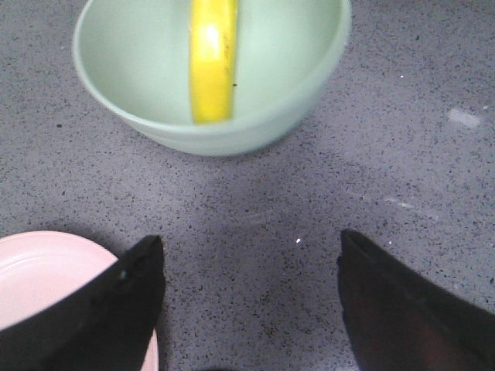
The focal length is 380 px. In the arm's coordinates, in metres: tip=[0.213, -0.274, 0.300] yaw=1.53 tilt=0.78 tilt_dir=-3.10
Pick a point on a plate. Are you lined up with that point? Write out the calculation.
Plate: pixel (45, 264)
Going straight down, the gripper lands at: (257, 314)
Offset right in the image ≈ -0.163 m
Offset up in the image ≈ 0.033 m
Image right, in the arm's axes = (cos(yaw), sin(yaw)) = (cos(1.53), sin(1.53)) = (0.041, 0.999)
Image up, in the arm's axes = (-sin(yaw), cos(yaw)) = (-0.999, 0.041)
Move = offset right · image right + offset up · image up = -0.163 · (0.041, 0.999) + 0.033 · (-0.999, 0.041) = (-0.040, -0.161) m
Goal = tip + move = (0.213, -0.274) + (-0.040, -0.161) = (0.173, -0.435) m
Length of the move = √((-0.040)² + (-0.161)²) = 0.166 m
Lined up (within 0.02 m)? 0.166 ≥ 0.02, so no
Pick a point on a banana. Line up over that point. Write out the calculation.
Banana: pixel (213, 17)
Going straight down, the gripper lands at: (257, 314)
Offset right in the image ≈ -0.033 m
Offset up in the image ≈ 0.202 m
Image right, in the arm's axes = (cos(yaw), sin(yaw)) = (cos(1.53), sin(1.53)) = (0.041, 0.999)
Image up, in the arm's axes = (-sin(yaw), cos(yaw)) = (-0.999, 0.041)
Move = offset right · image right + offset up · image up = -0.033 · (0.041, 0.999) + 0.202 · (-0.999, 0.041) = (-0.203, -0.025) m
Goal = tip + move = (0.213, -0.274) + (-0.203, -0.025) = (0.010, -0.299) m
Length of the move = √((-0.203)² + (-0.025)²) = 0.205 m
Lined up before moving (within 0.02 m)? 0.205 ≥ 0.02, so no
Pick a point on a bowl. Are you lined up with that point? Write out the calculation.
Bowl: pixel (131, 42)
Going straight down, the gripper lands at: (257, 314)
Offset right in the image ≈ -0.104 m
Offset up in the image ≈ 0.204 m
Image right, in the arm's axes = (cos(yaw), sin(yaw)) = (cos(1.53), sin(1.53)) = (0.041, 0.999)
Image up, in the arm's axes = (-sin(yaw), cos(yaw)) = (-0.999, 0.041)
Move = offset right · image right + offset up · image up = -0.104 · (0.041, 0.999) + 0.204 · (-0.999, 0.041) = (-0.208, -0.096) m
Goal = tip + move = (0.213, -0.274) + (-0.208, -0.096) = (0.005, -0.370) m
Length of the move = √((-0.208)² + (-0.096)²) = 0.229 m
Lined up (within 0.02 m)? 0.229 ≥ 0.02, so no
